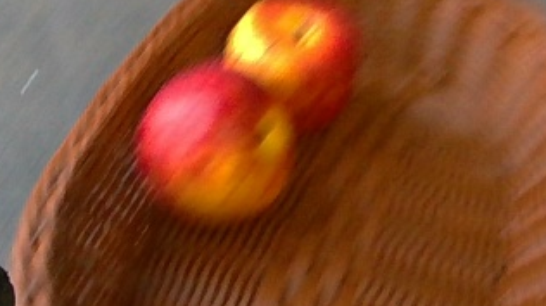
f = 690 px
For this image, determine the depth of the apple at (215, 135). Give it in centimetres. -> about 28 centimetres
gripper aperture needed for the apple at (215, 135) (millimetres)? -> about 69 millimetres
